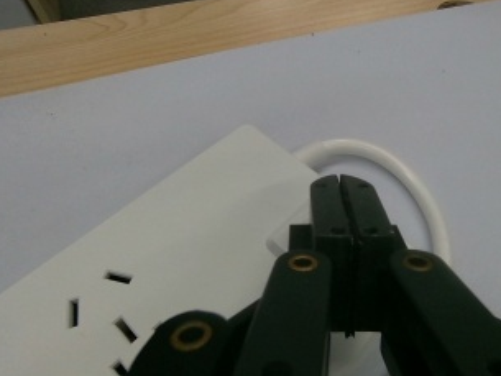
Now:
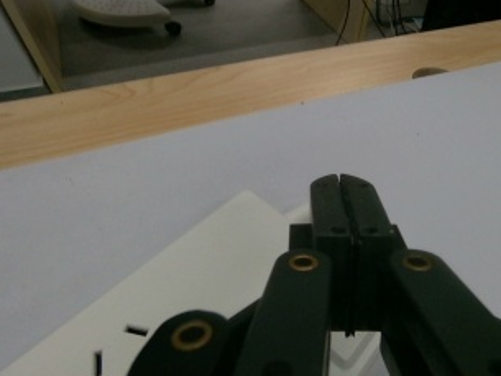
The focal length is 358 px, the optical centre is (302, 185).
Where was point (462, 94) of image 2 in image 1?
[495, 27]
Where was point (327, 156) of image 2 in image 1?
[339, 94]
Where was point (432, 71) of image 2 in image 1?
[460, 2]
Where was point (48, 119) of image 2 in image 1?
[30, 51]
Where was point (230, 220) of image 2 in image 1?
[227, 158]
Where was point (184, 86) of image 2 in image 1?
[181, 17]
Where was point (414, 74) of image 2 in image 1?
[440, 6]
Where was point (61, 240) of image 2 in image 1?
[42, 180]
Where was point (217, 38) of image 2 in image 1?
out of view
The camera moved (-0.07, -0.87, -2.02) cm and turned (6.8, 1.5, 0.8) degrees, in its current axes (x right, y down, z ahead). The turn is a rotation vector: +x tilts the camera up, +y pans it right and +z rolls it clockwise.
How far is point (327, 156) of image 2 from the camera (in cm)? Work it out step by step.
Match in image 1: (339, 94)
Lens distortion: small
With the camera's turn undone = (339, 94) rotated by (-6.8, -1.5, -0.8) degrees = (328, 138)
Parallax in y = 138 - 156 = -18 px
Pixels from centre = 138 - 185 = -47 px
Depth = (focal length * move down - pixels from centre * move ahead) / parallax = (358 * (-0.87) - (-47) * (-2.02)) / (-18) = (-311.46 - 94.94) / (-18) = -406.4 / (-18) = 22.6 cm
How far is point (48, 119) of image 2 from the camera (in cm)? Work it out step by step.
Match in image 1: (30, 51)
Lens distortion: small
With the camera's turn undone = (30, 51) rotated by (-6.8, -1.5, -0.8) degrees = (24, 99)
Parallax in x = 24 - 48 = -24 px
Pixels from centre = 24 - 302 = -278 px
Depth = (focal length * move right - pixels from centre * move ahead) / parallax = (358 * (-0.07) - (-278) * (-2.02)) / (-24) = (-25.06 - 561.56) / (-24) = -586.62 / (-24) = 24.4 cm
